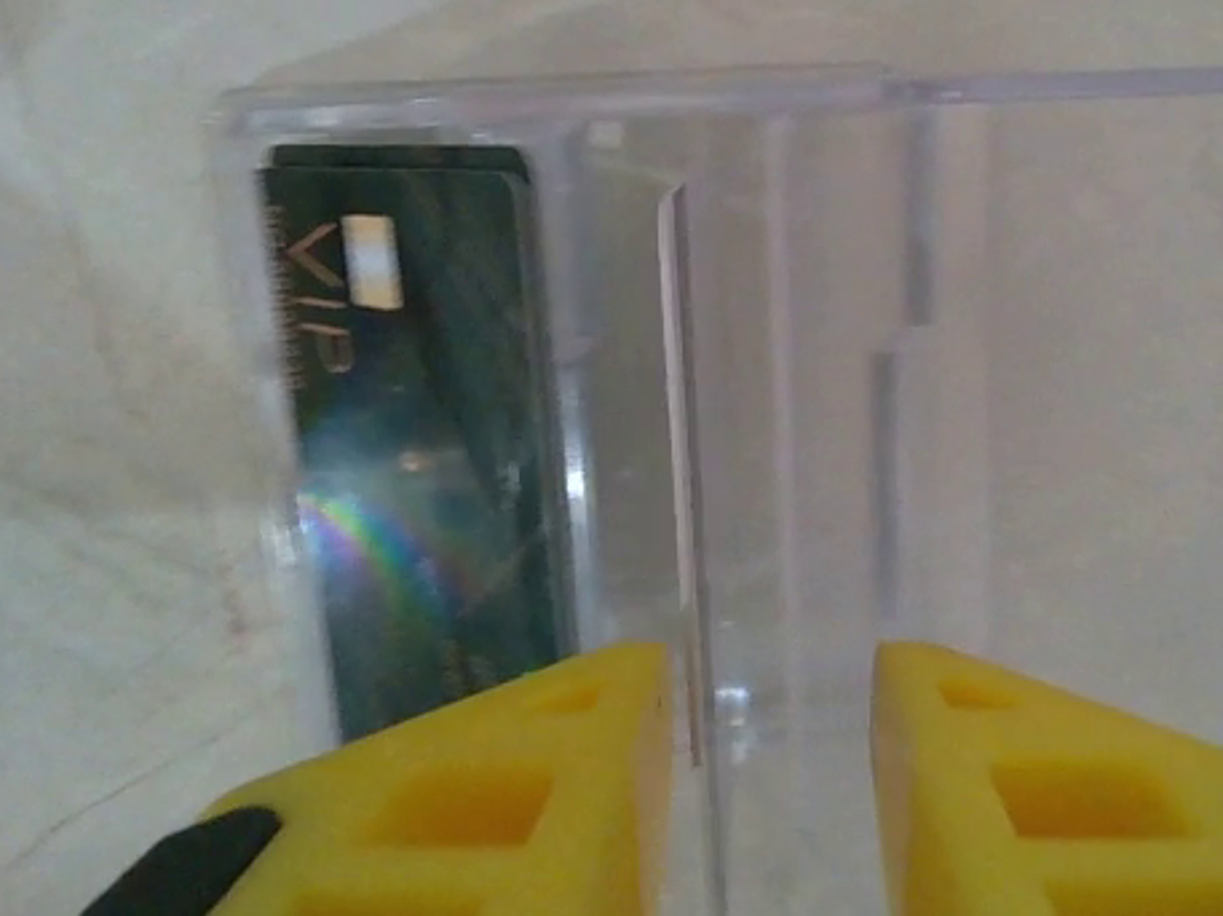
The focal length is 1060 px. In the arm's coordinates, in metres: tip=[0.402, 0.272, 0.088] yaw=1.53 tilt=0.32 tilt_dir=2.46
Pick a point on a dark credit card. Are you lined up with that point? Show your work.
Dark credit card: pixel (421, 459)
Going straight down, the gripper lands at: (680, 445)
Error right in the picture ~ -0.034 m
Error up in the picture ~ 0.009 m
Picture right, in the arm's axes = (cos(yaw), sin(yaw)) = (cos(1.53), sin(1.53)) = (0.041, 0.999)
Picture up, in the arm's axes = (-sin(yaw), cos(yaw)) = (-0.999, 0.041)
Move = error right * picture right + error up * picture up = -0.034 * (0.041, 0.999) + 0.009 * (-0.999, 0.041) = (-0.010, -0.034) m
Goal = tip + move = (0.402, 0.272) + (-0.010, -0.034) = (0.392, 0.238) m
Distance to move = sqrt((-0.010)**2 + (-0.034)**2) = 0.035 m
Lined up (within 0.02 m)? 0.035 >= 0.02, so no
